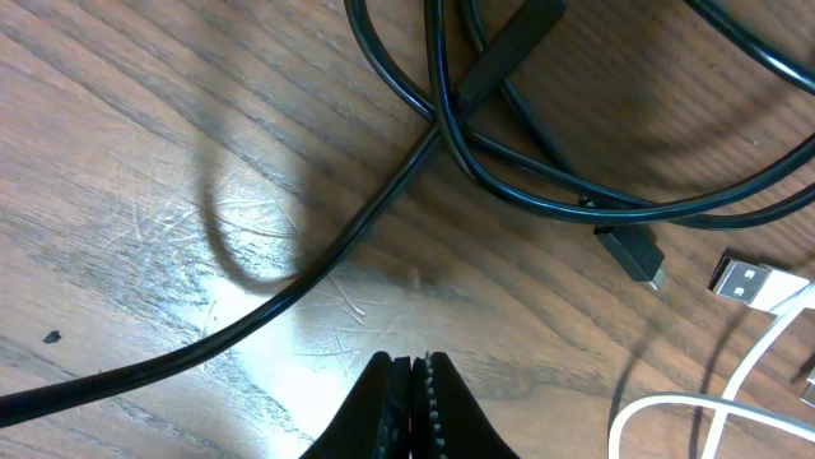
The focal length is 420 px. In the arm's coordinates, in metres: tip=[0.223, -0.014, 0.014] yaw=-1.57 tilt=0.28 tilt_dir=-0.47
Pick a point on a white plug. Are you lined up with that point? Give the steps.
White plug: at (746, 283)
Spot straight below the gripper: (395, 324)
Error right in the image ≈ 0.109 m
Error up in the image ≈ 0.011 m
Image right, in the arm's axes = (cos(yaw), sin(yaw)) = (cos(-1.57), sin(-1.57)) = (0.001, -1.000)
Image up, in the arm's axes = (-sin(yaw), cos(yaw)) = (1.000, 0.001)
Move = error right · image right + error up · image up = 0.109 · (0.001, -1.000) + 0.011 · (1.000, 0.001) = (0.011, -0.109) m
Goal = tip + move = (0.223, -0.014) + (0.011, -0.109) = (0.234, -0.123) m
Distance to move = √(0.011² + (-0.109)²) = 0.110 m
Lined up (within 0.02 m)? 0.110 ≥ 0.02, so no
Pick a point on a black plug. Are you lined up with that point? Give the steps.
Black plug: at (632, 255)
Spot straight below the gripper: (395, 324)
Error right in the image ≈ 0.067 m
Error up in the image ≈ 0.022 m
Image right, in the arm's axes = (cos(yaw), sin(yaw)) = (cos(-1.57), sin(-1.57)) = (0.001, -1.000)
Image up, in the arm's axes = (-sin(yaw), cos(yaw)) = (1.000, 0.001)
Move = error right · image right + error up · image up = 0.067 · (0.001, -1.000) + 0.022 · (1.000, 0.001) = (0.022, -0.067) m
Goal = tip + move = (0.223, -0.014) + (0.022, -0.067) = (0.245, -0.081) m
Distance to move = √(0.022² + (-0.067)²) = 0.071 m
Lined up (within 0.02 m)? 0.071 ≥ 0.02, so no
